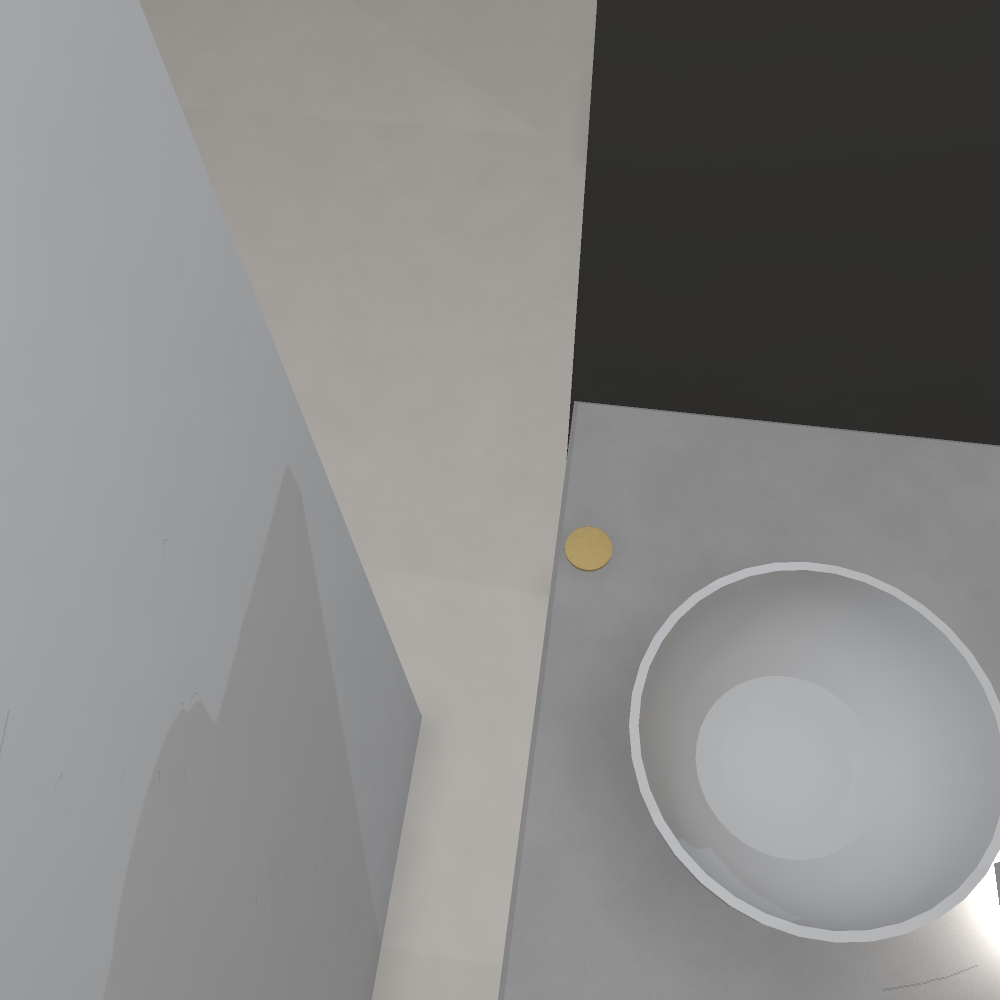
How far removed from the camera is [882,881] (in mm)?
312

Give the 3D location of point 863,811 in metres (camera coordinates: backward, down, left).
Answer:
(-0.335, 0.106, -0.124)

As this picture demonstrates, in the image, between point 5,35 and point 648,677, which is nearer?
point 5,35

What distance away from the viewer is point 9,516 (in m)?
0.25

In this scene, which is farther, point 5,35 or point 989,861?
point 989,861

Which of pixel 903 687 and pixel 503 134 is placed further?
pixel 503 134

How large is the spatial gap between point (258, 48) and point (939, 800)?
1.48 metres

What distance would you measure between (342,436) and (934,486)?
85.9 centimetres

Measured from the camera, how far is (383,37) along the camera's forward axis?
4.862 ft

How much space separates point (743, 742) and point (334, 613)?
0.31m

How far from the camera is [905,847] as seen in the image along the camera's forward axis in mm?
319

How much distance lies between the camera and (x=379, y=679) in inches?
29.98

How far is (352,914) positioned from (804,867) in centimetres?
52.6

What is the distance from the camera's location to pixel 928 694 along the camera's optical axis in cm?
33.2

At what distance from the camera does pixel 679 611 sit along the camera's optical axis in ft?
1.06

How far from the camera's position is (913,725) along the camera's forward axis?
33.6cm

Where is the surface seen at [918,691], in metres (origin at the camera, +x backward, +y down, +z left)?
(-0.335, 0.065, -0.143)
